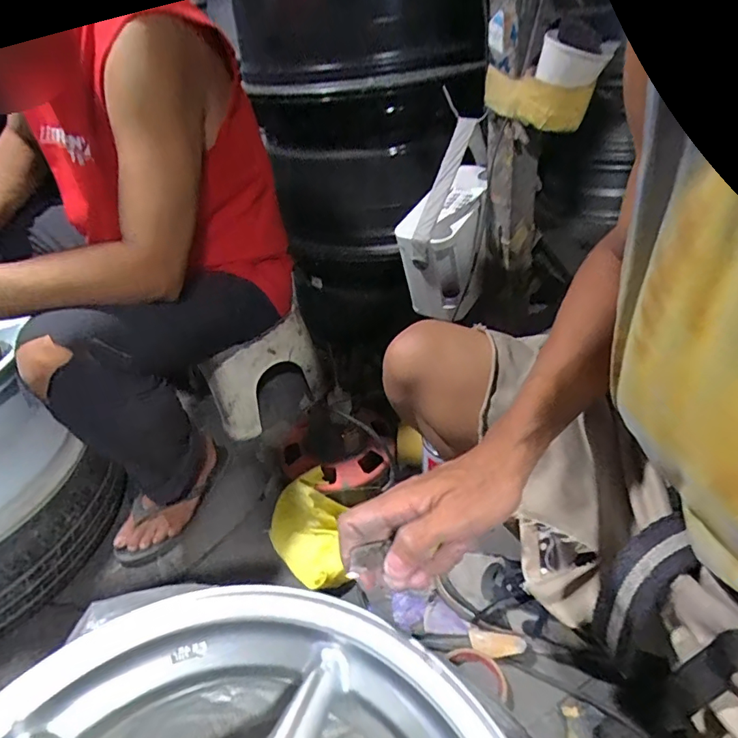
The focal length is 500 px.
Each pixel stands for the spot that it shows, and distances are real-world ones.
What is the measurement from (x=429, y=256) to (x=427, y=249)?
0.017 m

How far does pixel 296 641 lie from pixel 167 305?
44.5 centimetres

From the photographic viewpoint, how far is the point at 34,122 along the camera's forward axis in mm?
642

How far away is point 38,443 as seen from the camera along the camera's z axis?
2.290 feet

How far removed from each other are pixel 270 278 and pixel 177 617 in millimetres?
595

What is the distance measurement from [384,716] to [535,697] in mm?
359

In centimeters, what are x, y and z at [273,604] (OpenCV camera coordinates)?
(-7.4, 18.2, 38.2)

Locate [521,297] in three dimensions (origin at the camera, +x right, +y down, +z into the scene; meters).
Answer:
(0.257, -0.120, 0.836)

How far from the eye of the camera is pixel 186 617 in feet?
1.249

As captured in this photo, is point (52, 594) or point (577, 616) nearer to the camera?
point (577, 616)

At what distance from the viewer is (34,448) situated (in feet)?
2.290

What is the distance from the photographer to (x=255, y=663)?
0.383 metres

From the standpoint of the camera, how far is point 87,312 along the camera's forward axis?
55.7 cm

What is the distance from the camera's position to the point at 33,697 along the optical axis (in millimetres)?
341

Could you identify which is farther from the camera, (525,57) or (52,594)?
(52,594)

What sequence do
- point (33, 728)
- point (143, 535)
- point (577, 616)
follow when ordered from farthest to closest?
point (143, 535) → point (577, 616) → point (33, 728)

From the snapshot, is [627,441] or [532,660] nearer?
[627,441]

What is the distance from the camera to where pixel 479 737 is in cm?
31.7

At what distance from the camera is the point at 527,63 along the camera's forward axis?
1.999 feet

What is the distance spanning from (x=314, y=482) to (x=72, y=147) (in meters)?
0.604

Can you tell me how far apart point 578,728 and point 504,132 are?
2.410ft

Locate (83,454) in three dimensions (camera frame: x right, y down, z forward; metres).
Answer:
(-0.420, 0.126, 0.728)

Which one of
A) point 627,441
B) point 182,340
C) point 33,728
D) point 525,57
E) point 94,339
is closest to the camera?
point 33,728
